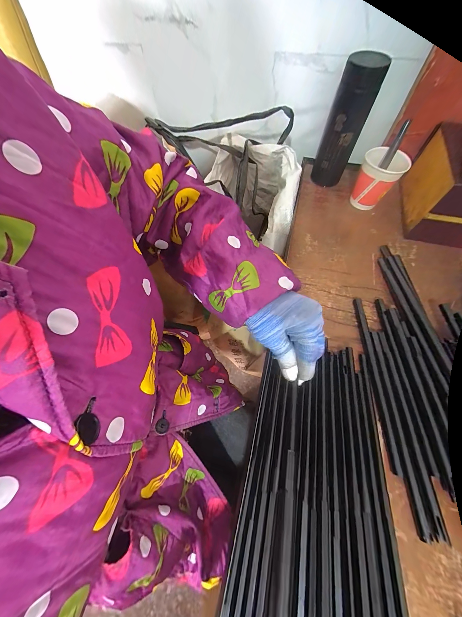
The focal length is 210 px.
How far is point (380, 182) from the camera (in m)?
0.390
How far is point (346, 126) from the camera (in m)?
0.389
